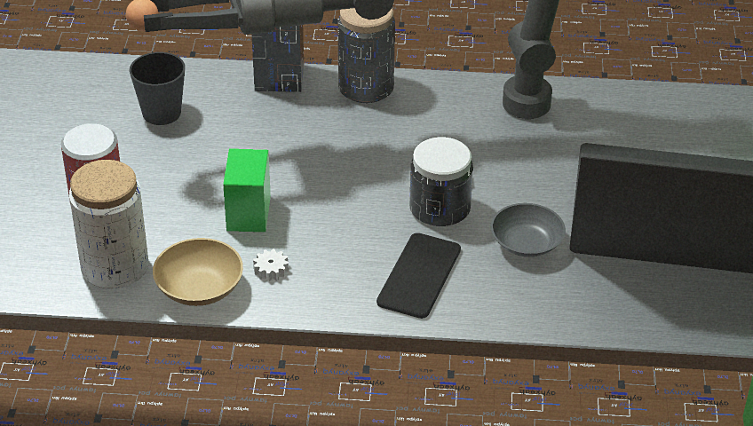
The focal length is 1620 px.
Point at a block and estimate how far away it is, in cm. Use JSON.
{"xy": [247, 190], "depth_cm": 212.4}
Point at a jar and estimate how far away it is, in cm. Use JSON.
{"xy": [366, 56], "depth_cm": 231.9}
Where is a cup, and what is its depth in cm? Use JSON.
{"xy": [159, 86], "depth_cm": 228.0}
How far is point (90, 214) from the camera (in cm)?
200.1
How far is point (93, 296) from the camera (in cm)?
208.1
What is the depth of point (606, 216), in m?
2.07
